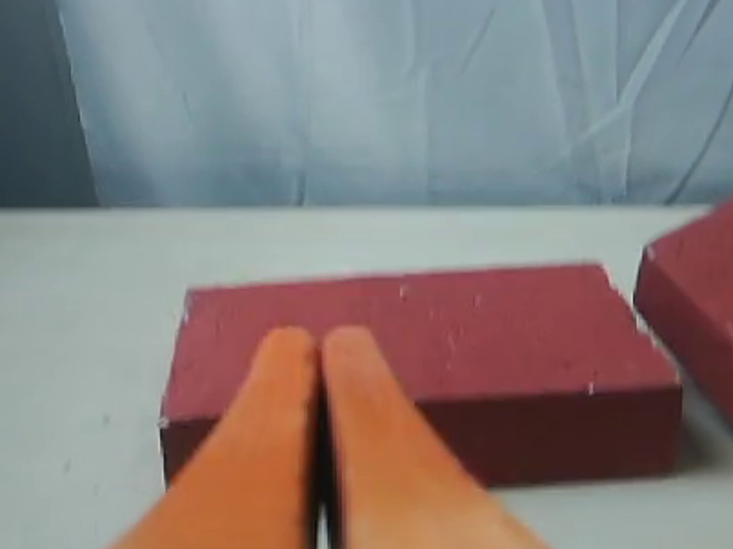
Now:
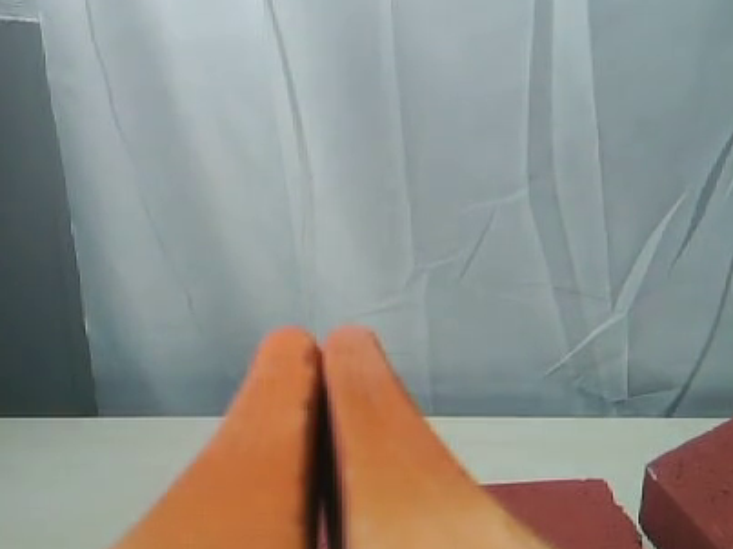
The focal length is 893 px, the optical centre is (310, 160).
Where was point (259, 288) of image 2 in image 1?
[255, 82]
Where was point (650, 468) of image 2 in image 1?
[648, 248]
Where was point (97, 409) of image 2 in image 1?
[97, 200]
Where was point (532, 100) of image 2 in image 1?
out of view
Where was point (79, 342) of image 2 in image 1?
[75, 138]
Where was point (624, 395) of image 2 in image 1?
[623, 188]
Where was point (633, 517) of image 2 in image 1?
[628, 297]
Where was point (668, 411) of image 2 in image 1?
[666, 200]
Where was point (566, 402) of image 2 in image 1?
[564, 192]
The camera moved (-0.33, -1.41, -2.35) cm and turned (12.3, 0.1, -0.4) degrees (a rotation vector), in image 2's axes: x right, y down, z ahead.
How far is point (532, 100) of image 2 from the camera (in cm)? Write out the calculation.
Match in image 1: out of view, so can't triangulate
Depth by eye ≈ 69.7 cm
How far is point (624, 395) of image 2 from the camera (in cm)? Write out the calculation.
Match in image 1: (623, 188)
Lens distortion: small
Corrected for the turn = (623, 188) rotated by (-12.3, -0.1, 0.4) degrees = (630, 386)
Disparity in y = 386 − 395 = -9 px, too small to triangulate
Depth by eye ≈ 72.7 cm
